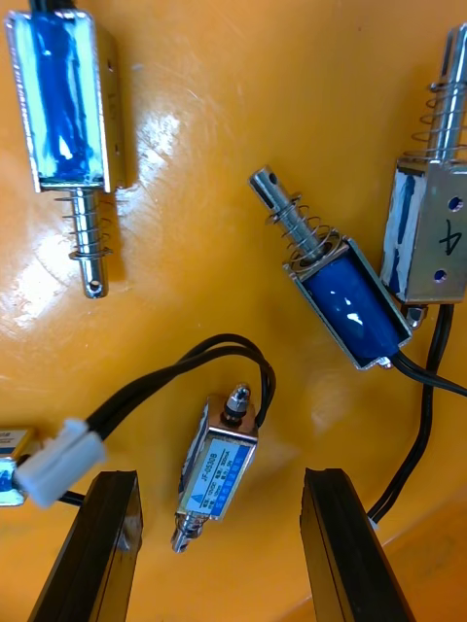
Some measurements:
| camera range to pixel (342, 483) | 9.2 cm |
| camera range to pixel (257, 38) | 7.7 cm |
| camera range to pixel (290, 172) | 8.6 cm |
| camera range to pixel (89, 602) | 6.6 cm |
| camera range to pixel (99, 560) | 7.4 cm |
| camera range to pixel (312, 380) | 10.5 cm |
